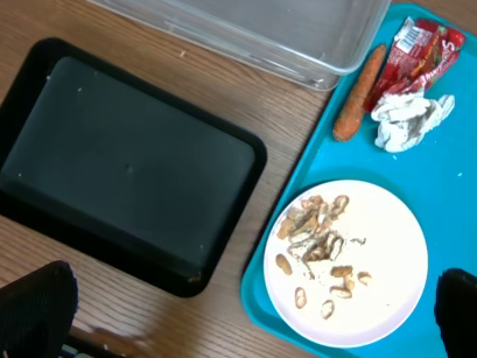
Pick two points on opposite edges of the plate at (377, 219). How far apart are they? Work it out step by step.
Actual size ≈ 18.5 cm
Edge pixels: (264, 263), (427, 263)
Size in pixels = 427 - 264 = 163 px
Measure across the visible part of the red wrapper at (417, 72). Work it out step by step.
Actual size ≈ 5.9 cm
Edge pixels: (388, 59), (436, 81)
Size in pixels = sqrt((436 - 388)^2 + (81 - 59)^2) = 53 px
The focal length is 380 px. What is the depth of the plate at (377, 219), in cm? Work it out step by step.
Depth = focal length * actual size / size in pixels = 380 * 18.5 / 163 = 43.1 cm
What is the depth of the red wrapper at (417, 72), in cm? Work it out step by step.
Depth = focal length * actual size / size in pixels = 380 * 5.9 / 53 = 42.3 cm
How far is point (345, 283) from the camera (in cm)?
43.0
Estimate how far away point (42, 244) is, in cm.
41.4
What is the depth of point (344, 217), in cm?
43.0
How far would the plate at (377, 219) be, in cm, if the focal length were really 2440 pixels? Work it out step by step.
Depth = focal length * actual size / size in pixels = 2440 * 18.5 / 163 = 276.9 cm
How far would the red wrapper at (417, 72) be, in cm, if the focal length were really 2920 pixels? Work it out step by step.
Depth = focal length * actual size / size in pixels = 2920 * 5.9 / 53 = 325.1 cm
